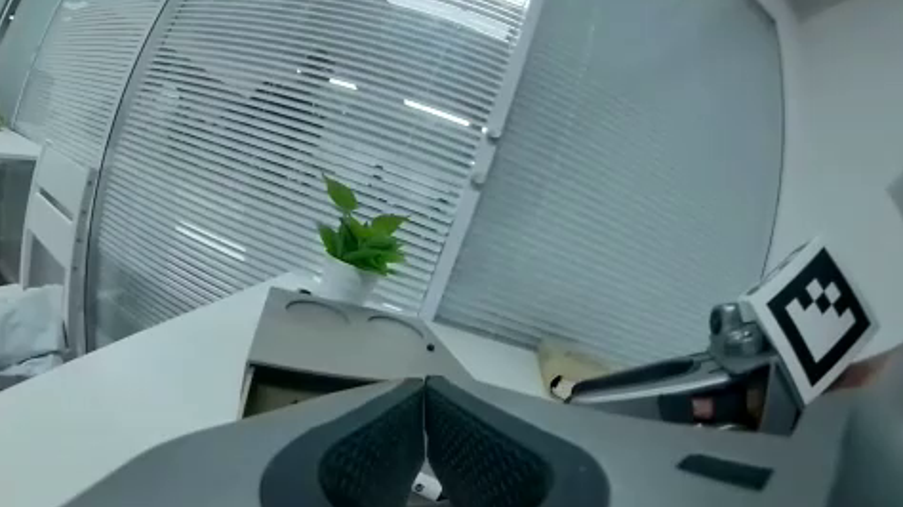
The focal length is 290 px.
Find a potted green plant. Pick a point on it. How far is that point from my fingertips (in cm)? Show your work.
Where the fingertips would meet: pixel (443, 378), depth ≈ 11.0 cm
Potted green plant: pixel (361, 250), depth ≈ 46.1 cm
Forward = object depth − fingertip depth = 46.1 − 11.0 = 35.1 cm
Right of the fingertips ≈ -11.0 cm
Down from the fingertips ≈ -4.7 cm
Straight-line distance = √(forward² + right² + down²) = √(35.1² + (-11.0)² + (-4.7)²) = 37.1 cm
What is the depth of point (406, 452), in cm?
9.2
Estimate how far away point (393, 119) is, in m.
0.606
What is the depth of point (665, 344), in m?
0.664
